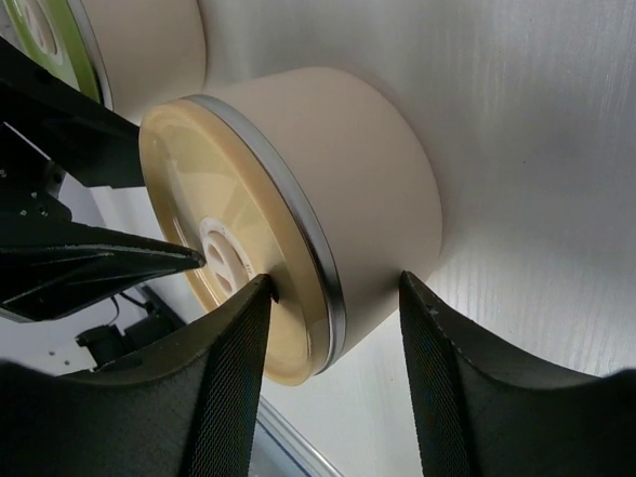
1. What's the lateral misalignment of the green lid located at column 51, row 49 relative to the jaws, in cm?
15.7 left
2. Gripper needs to go left or right to reach the tan lid located at column 217, row 201?
left
3. Distance from the jaw tips to the tan lid located at column 217, row 201 along the approach axis, in cm?
1.9
